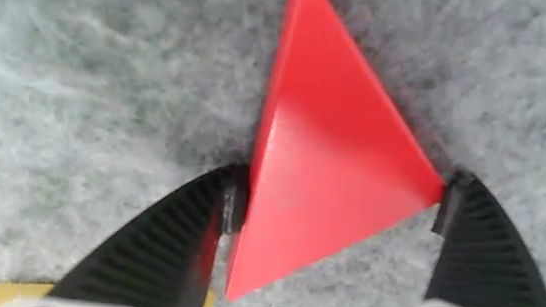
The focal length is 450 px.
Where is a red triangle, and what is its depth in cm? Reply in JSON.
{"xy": [342, 170], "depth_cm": 10.8}
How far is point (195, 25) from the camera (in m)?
0.093
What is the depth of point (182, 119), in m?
0.106
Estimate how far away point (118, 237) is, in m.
0.089
